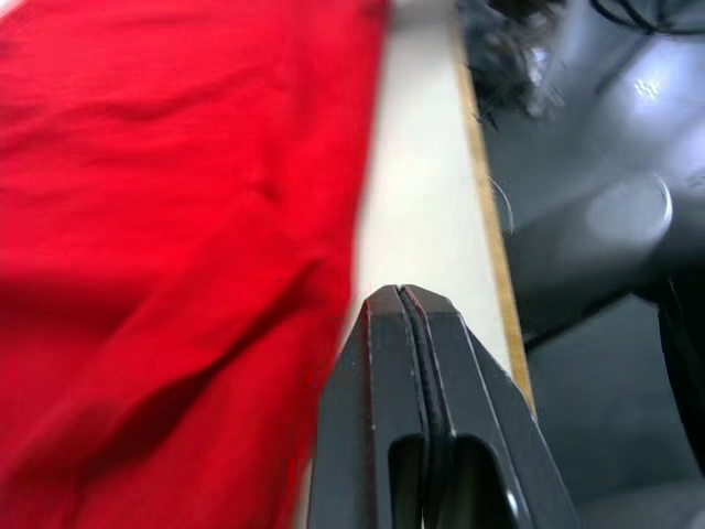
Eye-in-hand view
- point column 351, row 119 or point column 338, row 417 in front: point column 338, row 417
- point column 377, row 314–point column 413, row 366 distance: 0.5 inches
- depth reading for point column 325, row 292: 5.5 inches
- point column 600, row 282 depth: 14.2 inches
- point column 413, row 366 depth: 2.6 inches
